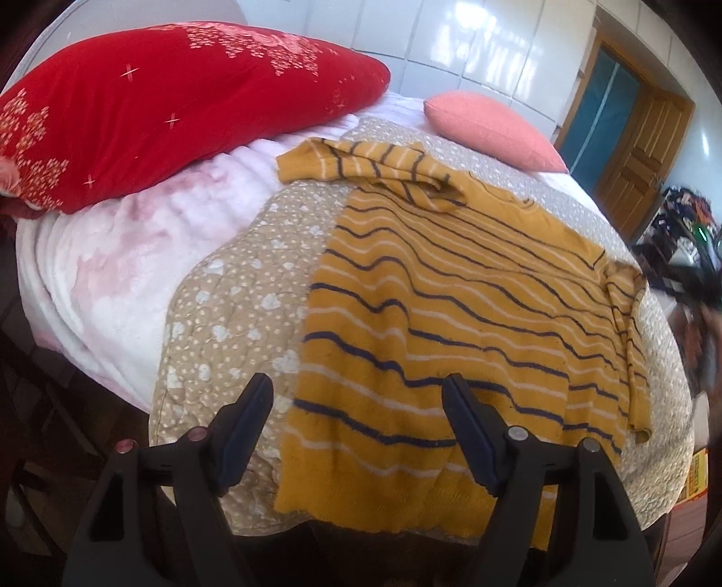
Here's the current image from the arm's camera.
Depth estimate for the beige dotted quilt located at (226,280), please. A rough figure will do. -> About 20 centimetres.
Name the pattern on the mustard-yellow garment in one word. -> Stripes
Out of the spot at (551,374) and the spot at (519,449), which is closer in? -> The spot at (519,449).
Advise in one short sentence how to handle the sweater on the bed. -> Grip the fabric gently and lift it slowly so the knit isn't snagged or stretched.
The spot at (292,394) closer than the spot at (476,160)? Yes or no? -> Yes.
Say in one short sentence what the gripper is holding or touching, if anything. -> The gripper's jaws are open and don't appear to be holding anything.
